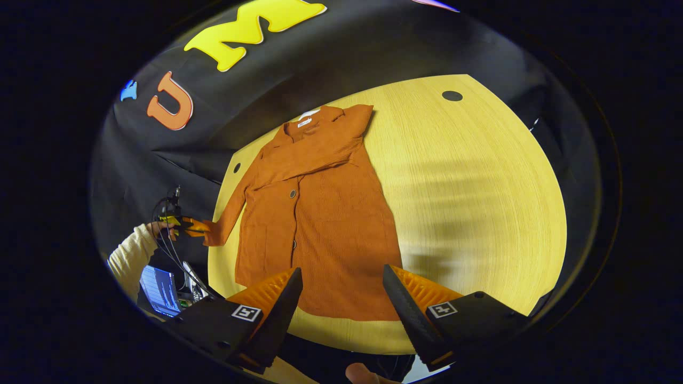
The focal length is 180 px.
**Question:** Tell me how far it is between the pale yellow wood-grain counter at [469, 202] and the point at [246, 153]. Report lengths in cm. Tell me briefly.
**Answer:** Best guess: 81.4 cm.

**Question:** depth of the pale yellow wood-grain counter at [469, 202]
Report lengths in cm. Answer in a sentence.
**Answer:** It's roughly 21.3 cm from the lens.

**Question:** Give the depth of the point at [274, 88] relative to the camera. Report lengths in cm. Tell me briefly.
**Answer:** 38.1 cm from the camera.

